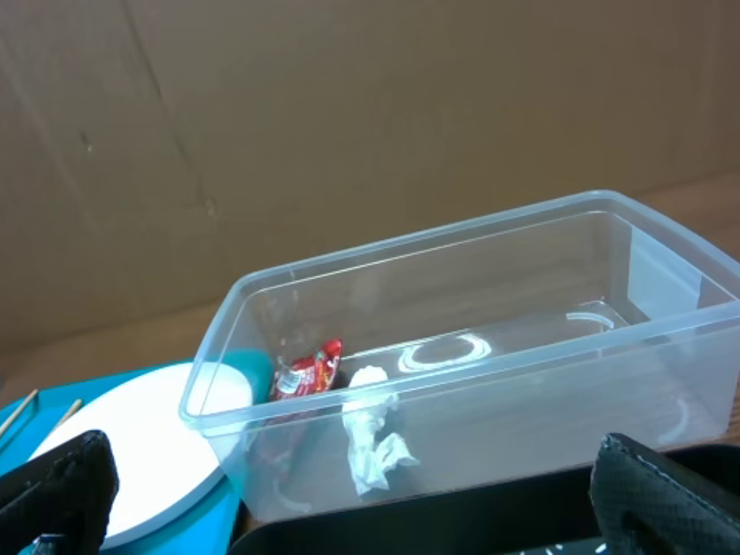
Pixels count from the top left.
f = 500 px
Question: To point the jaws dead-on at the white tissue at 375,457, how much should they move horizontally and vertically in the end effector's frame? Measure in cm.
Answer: The in-plane displacement from the gripper axis to the white tissue at 375,457 amounts to 1.3 centimeters to the right and 14.4 centimeters down.

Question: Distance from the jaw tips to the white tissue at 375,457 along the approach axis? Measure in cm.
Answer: Measured along the approach axis, the fingertips are short of the white tissue at 375,457 by 14.8 centimeters.

